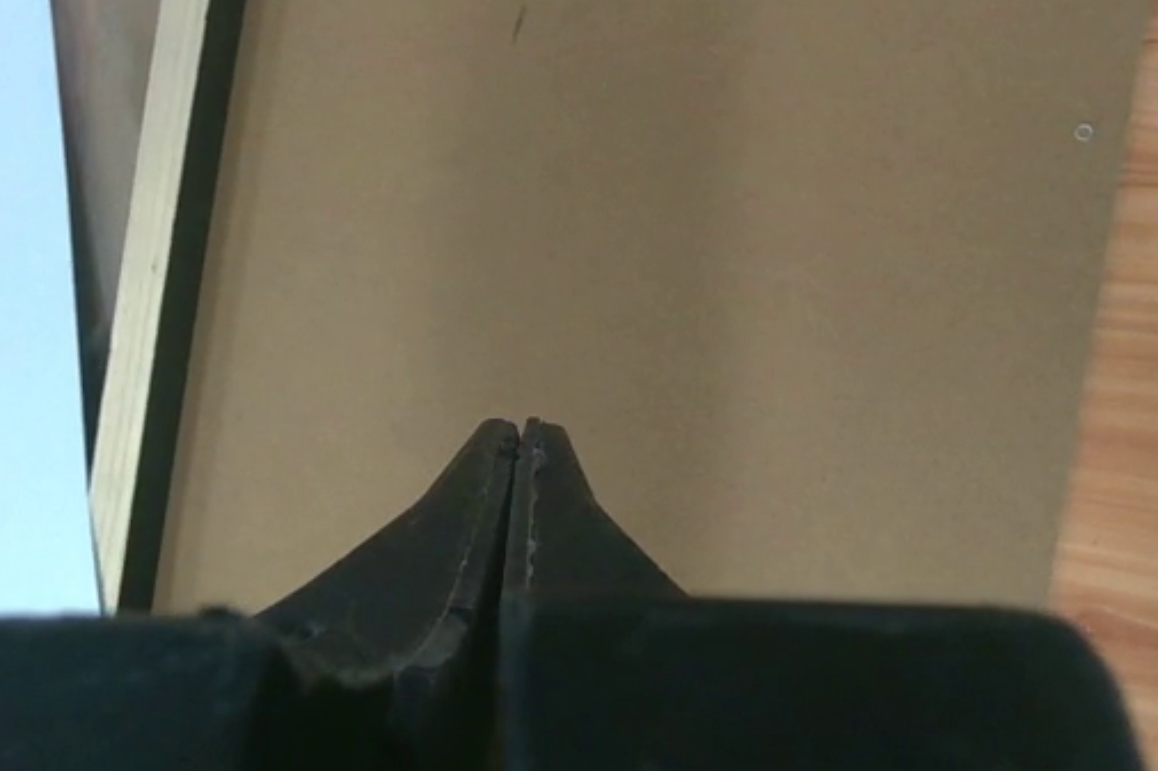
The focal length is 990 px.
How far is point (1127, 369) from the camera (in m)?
0.268
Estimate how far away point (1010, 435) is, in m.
0.272
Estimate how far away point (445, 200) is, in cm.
29.4
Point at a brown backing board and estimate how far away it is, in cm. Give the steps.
Position in the image: (689, 40)
Endpoints: (218, 195), (1111, 195)
Apparent size = 1111 - 218 = 893 px
Real size ≈ 25.8 cm
Distance from the camera = focal length * real size / apparent size = 990 * 25.8 / 893 = 28.6 cm
